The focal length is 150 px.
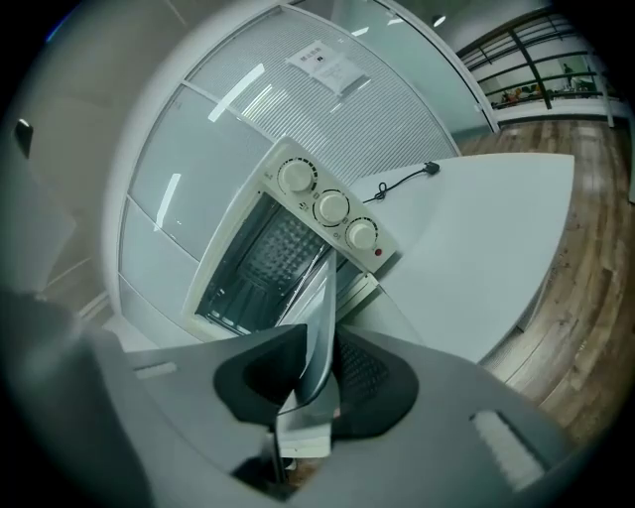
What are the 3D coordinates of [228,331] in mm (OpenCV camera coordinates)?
(-213, 186, 292)

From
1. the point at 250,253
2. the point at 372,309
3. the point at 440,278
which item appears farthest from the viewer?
the point at 250,253

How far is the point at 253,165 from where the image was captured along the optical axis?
815mm

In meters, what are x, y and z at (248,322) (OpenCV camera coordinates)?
(-0.189, 0.186, 0.350)

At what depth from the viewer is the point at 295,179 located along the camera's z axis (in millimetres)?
170

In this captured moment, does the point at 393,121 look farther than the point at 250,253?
Yes

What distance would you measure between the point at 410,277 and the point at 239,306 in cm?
41.2

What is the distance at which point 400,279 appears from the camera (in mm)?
222

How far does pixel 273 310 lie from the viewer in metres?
0.455

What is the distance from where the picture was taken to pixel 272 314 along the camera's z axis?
1.435 ft

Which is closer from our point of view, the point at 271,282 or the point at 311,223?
the point at 311,223

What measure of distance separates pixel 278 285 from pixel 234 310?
0.192 meters

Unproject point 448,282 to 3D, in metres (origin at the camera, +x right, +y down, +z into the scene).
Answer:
(0.164, 0.038, 0.154)

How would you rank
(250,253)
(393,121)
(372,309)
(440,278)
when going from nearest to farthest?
1. (440,278)
2. (372,309)
3. (250,253)
4. (393,121)

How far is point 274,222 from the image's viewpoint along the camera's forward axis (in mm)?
441

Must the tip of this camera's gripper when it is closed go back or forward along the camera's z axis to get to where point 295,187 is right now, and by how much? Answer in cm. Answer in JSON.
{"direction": "forward", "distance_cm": 6.7}

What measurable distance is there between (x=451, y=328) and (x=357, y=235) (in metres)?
0.162

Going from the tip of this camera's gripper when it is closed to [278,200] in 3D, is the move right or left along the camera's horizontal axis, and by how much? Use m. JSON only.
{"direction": "left", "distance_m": 0.052}

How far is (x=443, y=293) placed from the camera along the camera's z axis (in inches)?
6.01

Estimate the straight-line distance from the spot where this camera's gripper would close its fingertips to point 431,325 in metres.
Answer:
0.145

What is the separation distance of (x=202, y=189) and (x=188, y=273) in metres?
0.743

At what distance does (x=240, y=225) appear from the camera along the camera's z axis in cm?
20.9

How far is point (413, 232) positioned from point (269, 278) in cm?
45.6

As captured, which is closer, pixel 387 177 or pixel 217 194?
pixel 387 177

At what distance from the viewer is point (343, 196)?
0.620 feet

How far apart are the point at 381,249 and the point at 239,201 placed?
0.225m

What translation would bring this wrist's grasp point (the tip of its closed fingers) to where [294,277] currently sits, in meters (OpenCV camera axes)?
(-0.085, 0.035, 0.409)
